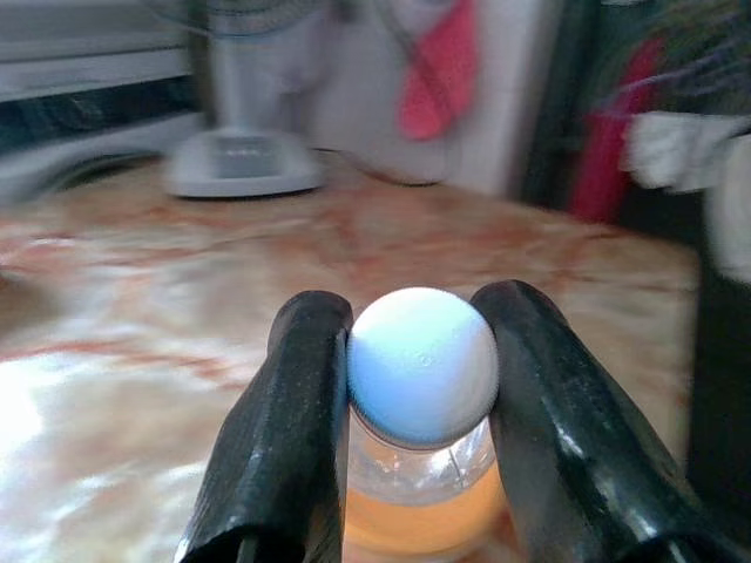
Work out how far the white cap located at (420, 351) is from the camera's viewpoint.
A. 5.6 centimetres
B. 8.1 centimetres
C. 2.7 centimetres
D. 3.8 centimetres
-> B. 8.1 centimetres
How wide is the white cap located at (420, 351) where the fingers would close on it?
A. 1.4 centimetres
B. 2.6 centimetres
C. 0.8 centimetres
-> B. 2.6 centimetres
